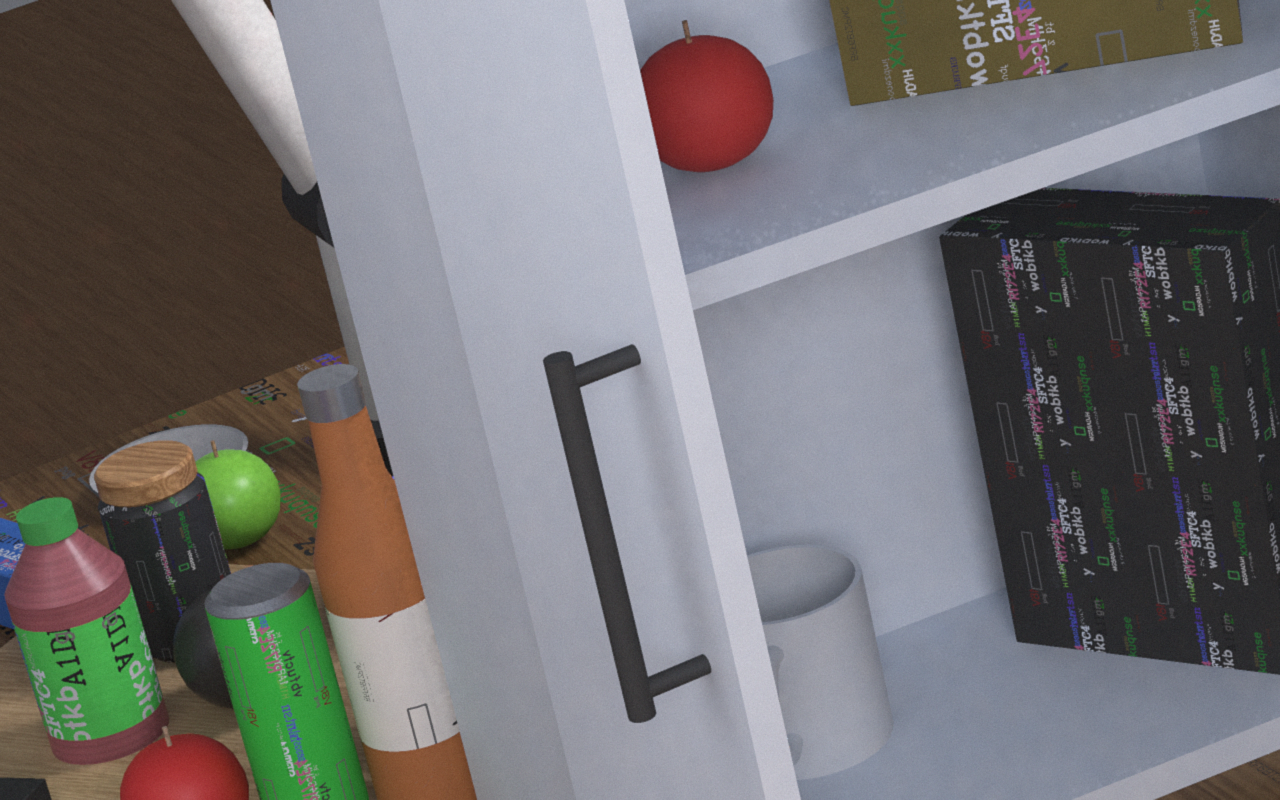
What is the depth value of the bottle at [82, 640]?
Estimated at 6.7 ft.
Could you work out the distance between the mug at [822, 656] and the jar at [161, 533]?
1.5 ft
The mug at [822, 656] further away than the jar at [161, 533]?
Nope.
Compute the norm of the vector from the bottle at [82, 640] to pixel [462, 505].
That's roughly 1.2 ft.
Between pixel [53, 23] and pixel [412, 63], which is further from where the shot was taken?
Pixel [53, 23] lies farther out.
